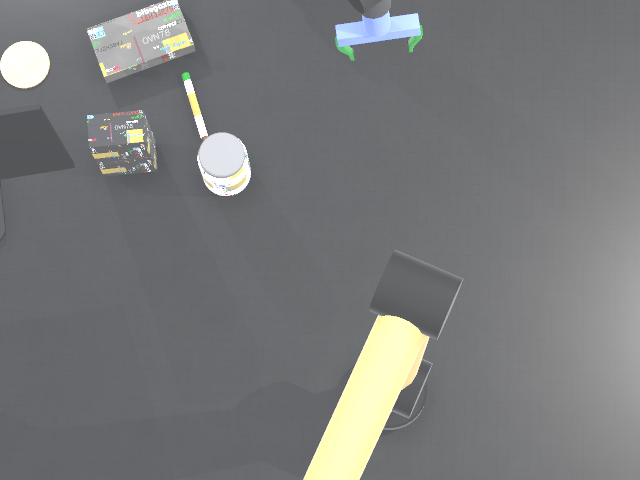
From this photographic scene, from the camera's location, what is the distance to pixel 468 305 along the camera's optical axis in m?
2.877

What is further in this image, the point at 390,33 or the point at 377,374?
the point at 390,33

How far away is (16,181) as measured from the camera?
295.0 centimetres

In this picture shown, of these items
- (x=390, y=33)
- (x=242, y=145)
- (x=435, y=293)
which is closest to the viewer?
(x=435, y=293)

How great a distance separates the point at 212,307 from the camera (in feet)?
9.470

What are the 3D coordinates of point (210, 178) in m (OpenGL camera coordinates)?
(-0.189, 0.106, -2.837)

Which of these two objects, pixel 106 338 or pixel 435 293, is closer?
pixel 435 293

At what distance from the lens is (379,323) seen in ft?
7.789

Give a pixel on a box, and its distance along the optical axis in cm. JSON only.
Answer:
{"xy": [122, 143], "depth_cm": 277.6}

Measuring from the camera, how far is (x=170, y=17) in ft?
9.777

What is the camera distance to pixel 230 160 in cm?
282.4

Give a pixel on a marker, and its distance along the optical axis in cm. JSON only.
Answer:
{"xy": [194, 106], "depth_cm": 296.2}

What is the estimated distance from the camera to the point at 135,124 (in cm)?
278.4

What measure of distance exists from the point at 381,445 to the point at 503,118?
2.068 ft

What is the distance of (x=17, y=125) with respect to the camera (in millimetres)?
2580

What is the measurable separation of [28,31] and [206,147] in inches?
17.68

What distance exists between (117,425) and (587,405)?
813mm

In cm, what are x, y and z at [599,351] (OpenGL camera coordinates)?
(48.6, -19.4, -285.3)

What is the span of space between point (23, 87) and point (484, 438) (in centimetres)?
104.4
